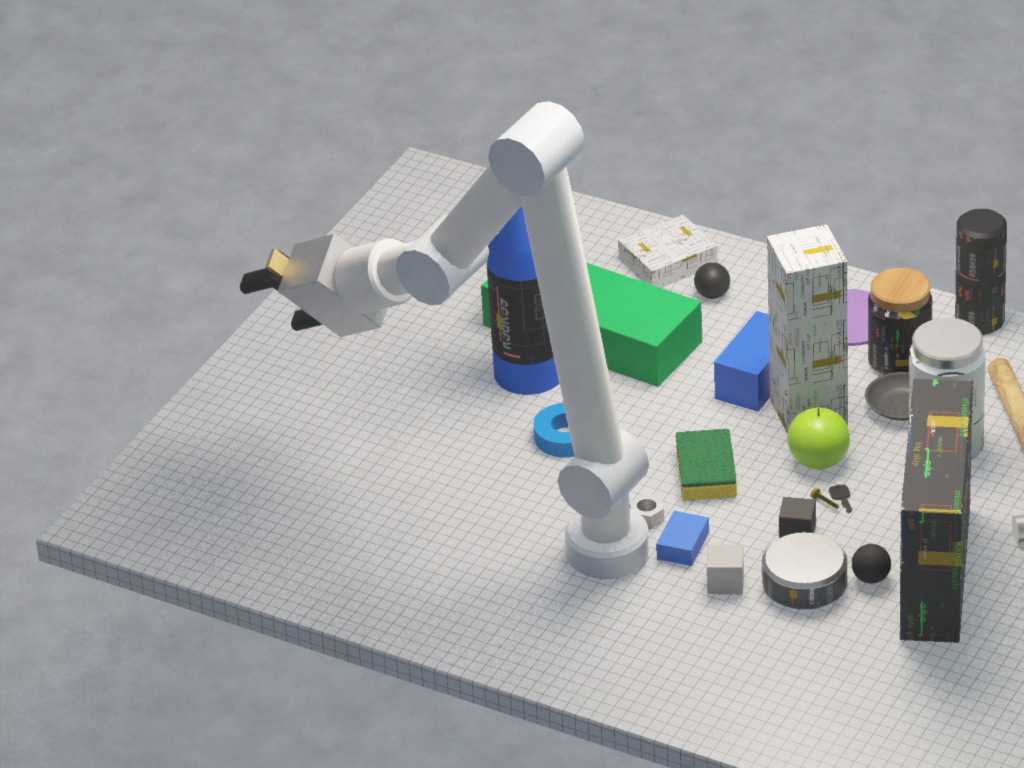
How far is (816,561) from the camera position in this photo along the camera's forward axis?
13.933ft

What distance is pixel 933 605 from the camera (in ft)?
13.671

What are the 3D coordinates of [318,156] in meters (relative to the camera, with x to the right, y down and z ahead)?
(-0.288, -0.339, 6.388)

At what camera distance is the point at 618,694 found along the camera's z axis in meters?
4.159

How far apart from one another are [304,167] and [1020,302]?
109.9 cm

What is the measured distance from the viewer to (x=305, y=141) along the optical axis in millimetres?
6421

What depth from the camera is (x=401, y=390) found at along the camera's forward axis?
4.557m

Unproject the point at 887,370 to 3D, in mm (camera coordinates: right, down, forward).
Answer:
(395, -14, 4519)

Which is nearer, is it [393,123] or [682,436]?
[682,436]

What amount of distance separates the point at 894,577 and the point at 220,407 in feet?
2.497

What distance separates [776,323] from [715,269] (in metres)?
0.234

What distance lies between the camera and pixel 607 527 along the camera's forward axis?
168.20 inches

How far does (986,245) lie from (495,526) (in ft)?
1.989

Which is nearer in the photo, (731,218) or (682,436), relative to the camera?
(682,436)

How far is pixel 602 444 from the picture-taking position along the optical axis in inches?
165.94

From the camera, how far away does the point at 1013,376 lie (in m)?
4.484

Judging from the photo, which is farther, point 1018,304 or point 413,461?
point 1018,304
